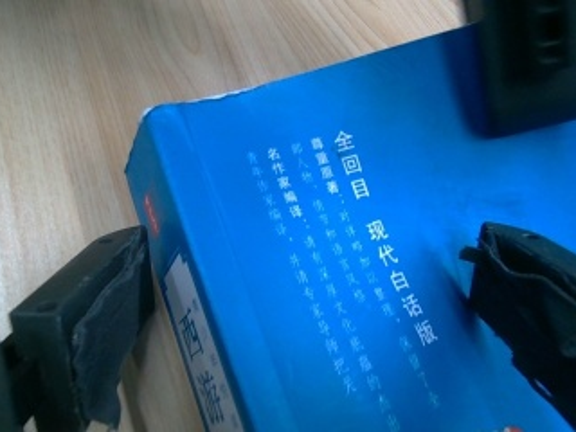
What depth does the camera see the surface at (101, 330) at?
6.3 centimeters
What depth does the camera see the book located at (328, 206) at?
9.2 centimeters
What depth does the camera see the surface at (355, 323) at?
8.6 centimeters
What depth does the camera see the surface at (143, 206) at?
9.1 centimeters
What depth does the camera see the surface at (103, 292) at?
6.5 centimeters
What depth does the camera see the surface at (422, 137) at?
10.2 centimeters
